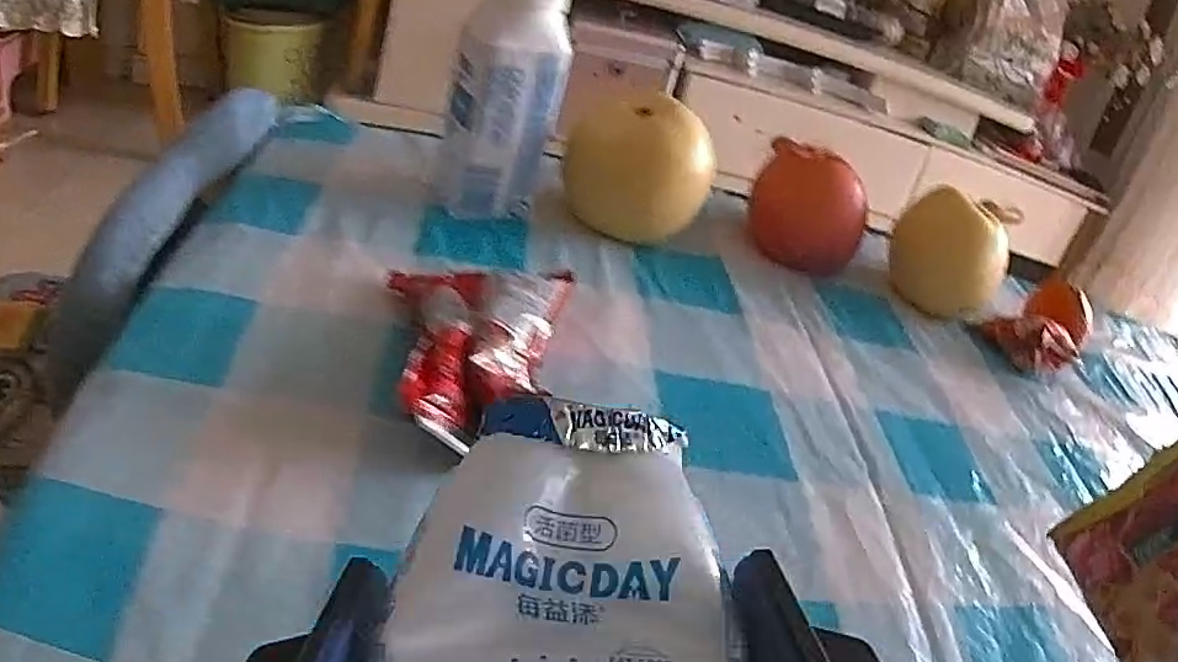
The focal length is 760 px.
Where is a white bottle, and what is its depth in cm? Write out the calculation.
Location: (512, 101)
Endpoints: (453, 79), (562, 101)
Size in pixels = √((562 − 453)² + (101 − 79)²) = 111 px
Physical size ≈ 5.5 cm
Distance = focal length × physical size ÷ size in pixels = 760 × 5.5 ÷ 111 = 37.7 cm
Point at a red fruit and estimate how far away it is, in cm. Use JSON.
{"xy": [810, 212], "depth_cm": 40.6}
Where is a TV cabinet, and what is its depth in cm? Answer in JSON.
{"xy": [820, 70], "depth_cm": 139.3}
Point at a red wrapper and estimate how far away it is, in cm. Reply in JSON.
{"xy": [475, 347], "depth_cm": 26.5}
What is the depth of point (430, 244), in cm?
36.1
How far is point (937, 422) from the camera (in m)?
0.344
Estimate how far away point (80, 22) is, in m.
0.986
